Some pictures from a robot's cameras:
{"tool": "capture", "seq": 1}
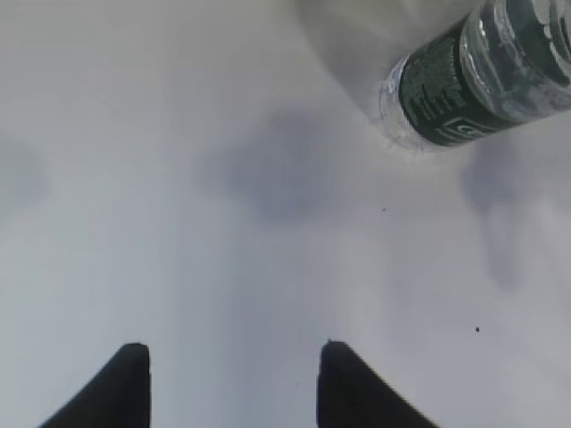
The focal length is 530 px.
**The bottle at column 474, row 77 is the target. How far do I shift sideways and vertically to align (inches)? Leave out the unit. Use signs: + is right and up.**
4.2, 2.2

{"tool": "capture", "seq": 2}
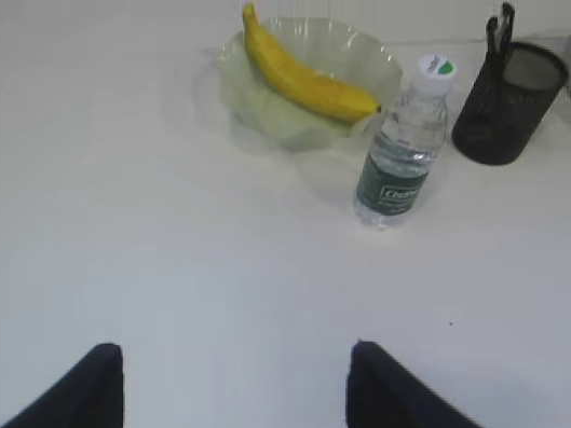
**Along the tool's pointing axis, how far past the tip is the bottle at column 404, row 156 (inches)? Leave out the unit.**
14.4

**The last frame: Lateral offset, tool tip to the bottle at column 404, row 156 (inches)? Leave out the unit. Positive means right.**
6.0

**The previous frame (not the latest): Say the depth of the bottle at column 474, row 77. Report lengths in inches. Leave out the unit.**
9.3

